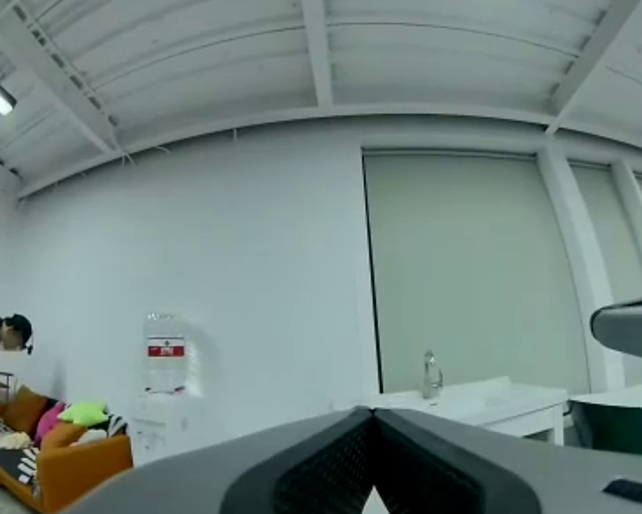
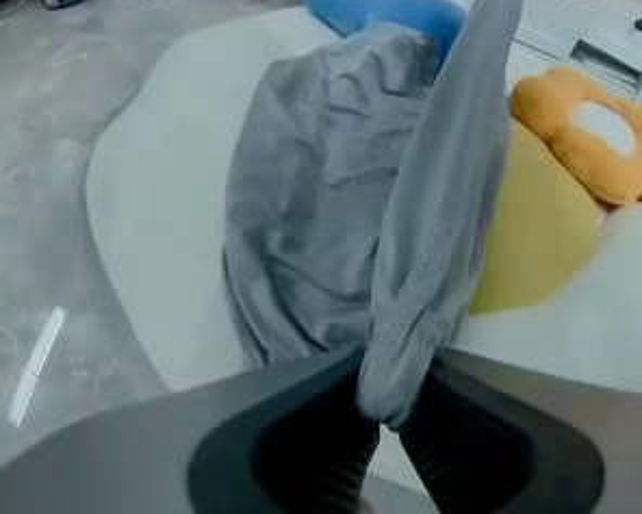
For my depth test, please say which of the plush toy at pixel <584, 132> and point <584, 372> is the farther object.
The plush toy at pixel <584, 132>
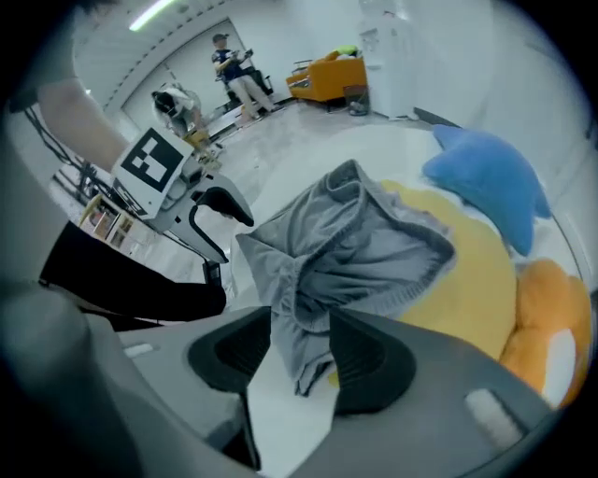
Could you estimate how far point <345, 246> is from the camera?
About 0.17 meters
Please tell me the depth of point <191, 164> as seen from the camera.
About 0.13 meters
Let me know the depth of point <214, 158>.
About 1.19 meters
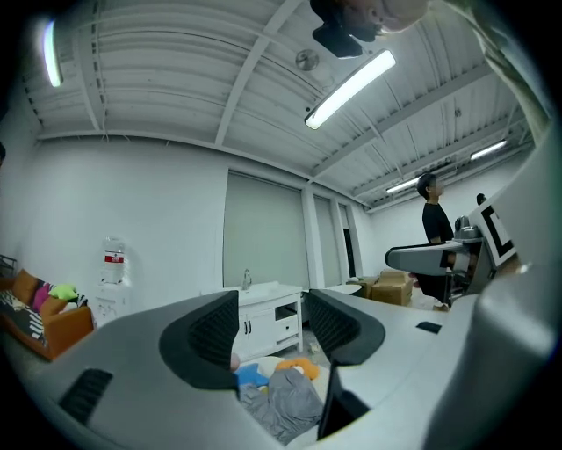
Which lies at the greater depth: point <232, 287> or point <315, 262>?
Point <315, 262>
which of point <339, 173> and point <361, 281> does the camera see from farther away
Point <339, 173>
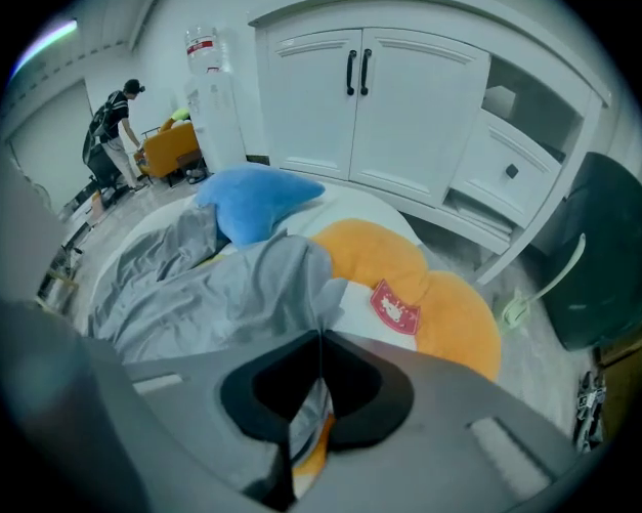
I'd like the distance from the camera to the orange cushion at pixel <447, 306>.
About 0.12 meters
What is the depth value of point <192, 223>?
About 0.25 meters
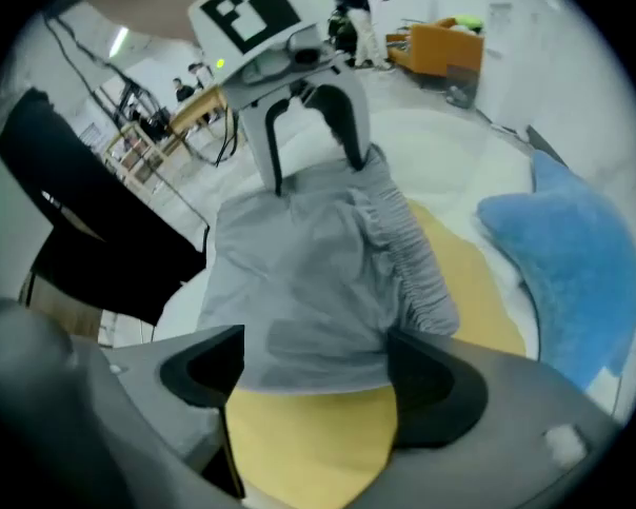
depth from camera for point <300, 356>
About 0.10 meters
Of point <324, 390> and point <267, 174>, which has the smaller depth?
Point <324, 390>
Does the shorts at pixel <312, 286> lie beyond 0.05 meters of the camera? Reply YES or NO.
YES
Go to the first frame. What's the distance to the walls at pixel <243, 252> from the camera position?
About 1.64 meters
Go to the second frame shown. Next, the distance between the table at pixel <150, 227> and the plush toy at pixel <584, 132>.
About 0.54 meters
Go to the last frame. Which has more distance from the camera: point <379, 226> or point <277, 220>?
Point <277, 220>
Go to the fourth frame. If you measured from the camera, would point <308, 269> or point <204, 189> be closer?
Point <204, 189>
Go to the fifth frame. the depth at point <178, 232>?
About 0.25 meters
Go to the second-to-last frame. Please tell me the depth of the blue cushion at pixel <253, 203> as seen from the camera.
About 0.26 meters
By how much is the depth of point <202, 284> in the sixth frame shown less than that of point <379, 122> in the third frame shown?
0.65 meters
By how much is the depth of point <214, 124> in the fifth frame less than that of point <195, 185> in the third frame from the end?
0.67 meters
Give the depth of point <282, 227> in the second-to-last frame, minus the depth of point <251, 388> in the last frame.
0.24 meters
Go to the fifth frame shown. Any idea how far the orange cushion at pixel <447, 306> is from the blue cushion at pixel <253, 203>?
About 0.31 meters
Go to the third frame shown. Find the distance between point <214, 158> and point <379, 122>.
About 1.54 meters
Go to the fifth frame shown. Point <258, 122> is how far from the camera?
About 0.89 meters
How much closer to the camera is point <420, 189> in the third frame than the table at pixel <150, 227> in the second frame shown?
0.08 meters
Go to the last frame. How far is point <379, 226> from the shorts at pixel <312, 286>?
About 0.07 meters
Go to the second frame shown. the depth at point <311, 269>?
About 0.28 meters
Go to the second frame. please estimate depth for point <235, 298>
About 0.27 meters
